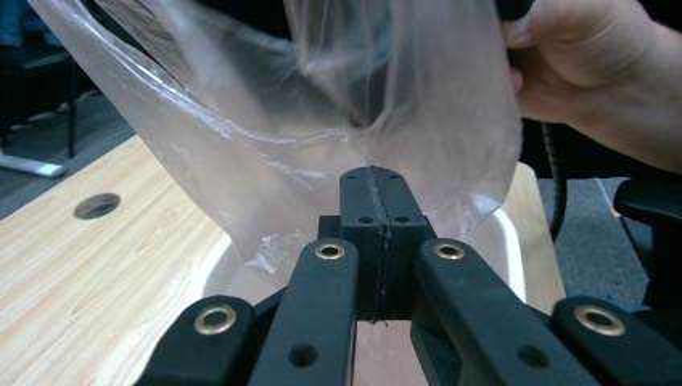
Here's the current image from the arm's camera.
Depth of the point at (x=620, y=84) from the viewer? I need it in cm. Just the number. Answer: 19.1
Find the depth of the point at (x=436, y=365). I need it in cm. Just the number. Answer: 7.0
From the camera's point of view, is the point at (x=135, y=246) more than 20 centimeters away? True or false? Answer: True
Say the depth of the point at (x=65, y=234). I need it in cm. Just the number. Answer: 37.9
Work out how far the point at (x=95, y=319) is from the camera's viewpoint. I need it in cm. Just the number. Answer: 29.8
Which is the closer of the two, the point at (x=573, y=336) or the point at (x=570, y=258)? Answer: point at (x=573, y=336)
